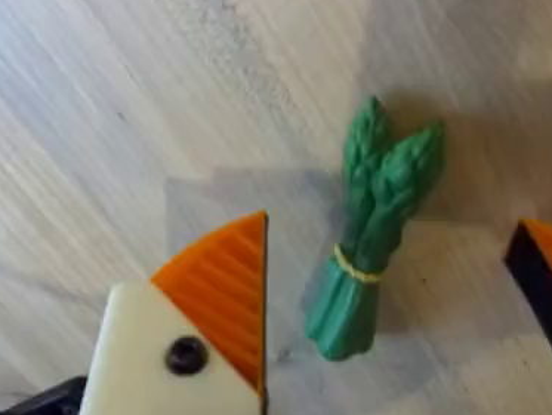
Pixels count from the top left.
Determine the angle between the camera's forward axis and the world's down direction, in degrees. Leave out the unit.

20

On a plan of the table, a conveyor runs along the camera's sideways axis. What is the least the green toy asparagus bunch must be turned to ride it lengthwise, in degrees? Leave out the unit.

77

